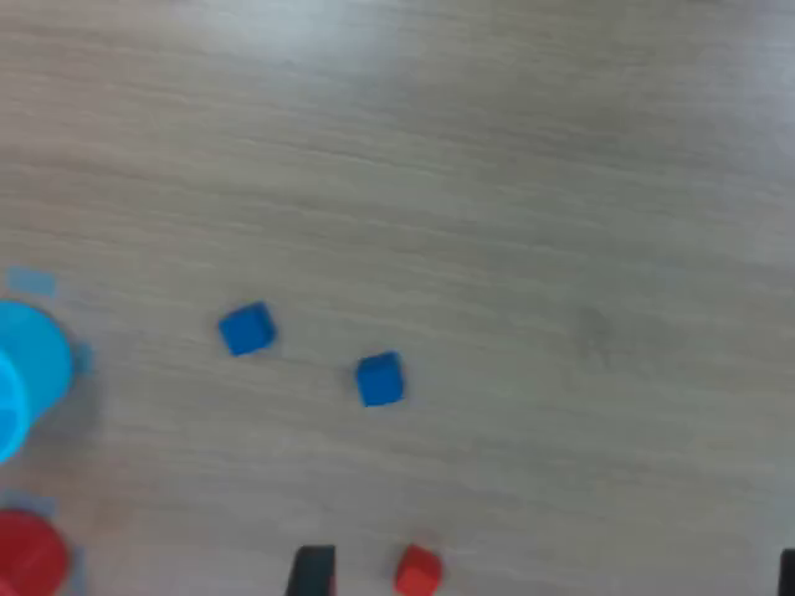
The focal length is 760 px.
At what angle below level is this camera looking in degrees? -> 72 deg
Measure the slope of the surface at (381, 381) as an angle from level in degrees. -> 6 deg
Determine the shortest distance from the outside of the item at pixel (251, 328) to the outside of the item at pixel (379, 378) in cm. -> 5.8 cm
